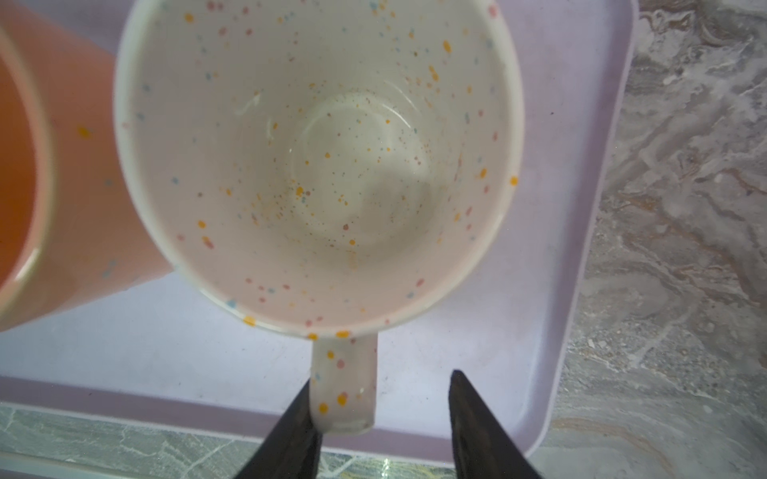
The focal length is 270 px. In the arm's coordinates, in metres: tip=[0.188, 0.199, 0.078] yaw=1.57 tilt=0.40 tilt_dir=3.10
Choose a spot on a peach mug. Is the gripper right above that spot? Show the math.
Peach mug: pixel (78, 250)
Spot straight below the gripper: (383, 318)
Error right in the picture ≈ -0.078 m
Error up in the picture ≈ 0.048 m
Picture right, in the arm's axes = (cos(yaw), sin(yaw)) = (cos(1.57), sin(1.57)) = (0.001, 1.000)
Picture up, in the arm's axes = (-sin(yaw), cos(yaw)) = (-1.000, 0.001)
Move = error right × picture right + error up × picture up = -0.078 × (0.001, 1.000) + 0.048 × (-1.000, 0.001) = (-0.048, -0.078) m
Goal = tip + move = (0.188, 0.199) + (-0.048, -0.078) = (0.140, 0.121) m
Distance to move = √((-0.048)² + (-0.078)²) = 0.092 m
Lined up (within 0.02 m)? 0.092 ≥ 0.02, so no
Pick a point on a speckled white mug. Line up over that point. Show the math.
Speckled white mug: pixel (318, 127)
Spot straight below the gripper: (383, 318)
Error right in the picture ≈ -0.035 m
Error up in the picture ≈ 0.100 m
Picture right, in the arm's axes = (cos(yaw), sin(yaw)) = (cos(1.57), sin(1.57)) = (0.001, 1.000)
Picture up, in the arm's axes = (-sin(yaw), cos(yaw)) = (-1.000, 0.001)
Move = error right × picture right + error up × picture up = -0.035 × (0.001, 1.000) + 0.100 × (-1.000, 0.001) = (-0.100, -0.035) m
Goal = tip + move = (0.188, 0.199) + (-0.100, -0.035) = (0.088, 0.164) m
Distance to move = √((-0.100)² + (-0.035)²) = 0.106 m
Lined up already (within 0.02 m)? 0.106 ≥ 0.02, so no
